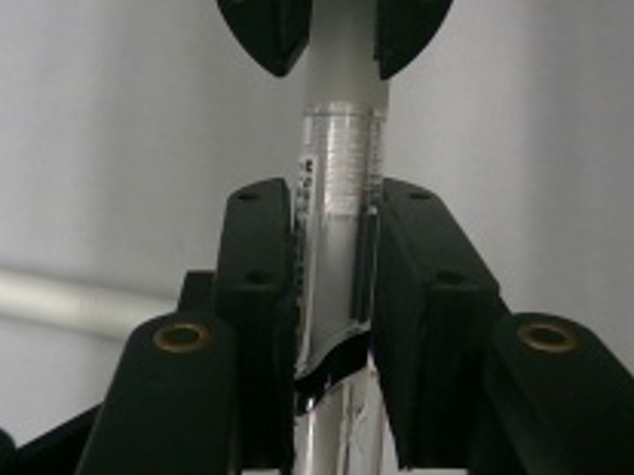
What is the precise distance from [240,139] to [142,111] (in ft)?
0.101

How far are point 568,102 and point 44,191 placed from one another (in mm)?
143

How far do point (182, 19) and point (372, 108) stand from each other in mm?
124

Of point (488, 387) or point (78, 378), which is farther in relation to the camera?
point (78, 378)

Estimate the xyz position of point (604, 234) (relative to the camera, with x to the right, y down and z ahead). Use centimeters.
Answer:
(6.7, -0.1, 16.0)

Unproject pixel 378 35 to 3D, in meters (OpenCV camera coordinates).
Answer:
(0.007, -0.024, 0.082)

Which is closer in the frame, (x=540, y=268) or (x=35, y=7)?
(x=540, y=268)

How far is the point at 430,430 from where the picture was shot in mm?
83

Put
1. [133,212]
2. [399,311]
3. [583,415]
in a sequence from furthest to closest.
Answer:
[133,212] → [399,311] → [583,415]

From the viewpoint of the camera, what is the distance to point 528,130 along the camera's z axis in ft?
0.549

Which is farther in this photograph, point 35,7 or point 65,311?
point 35,7

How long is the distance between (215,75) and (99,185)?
45 millimetres

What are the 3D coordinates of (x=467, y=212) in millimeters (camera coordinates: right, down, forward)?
(37, -6, 166)

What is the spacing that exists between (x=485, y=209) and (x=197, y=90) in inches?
3.32

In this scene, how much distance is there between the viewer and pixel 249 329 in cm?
8.0

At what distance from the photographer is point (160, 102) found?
0.612ft

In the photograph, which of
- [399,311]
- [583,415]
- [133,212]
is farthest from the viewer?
[133,212]

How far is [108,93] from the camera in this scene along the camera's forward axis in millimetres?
190

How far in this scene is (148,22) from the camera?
19.2 cm

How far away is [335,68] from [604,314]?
0.101 m

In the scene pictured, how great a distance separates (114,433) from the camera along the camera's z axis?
5.9 centimetres

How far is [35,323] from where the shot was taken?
0.596 feet

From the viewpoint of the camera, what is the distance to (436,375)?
0.265 feet
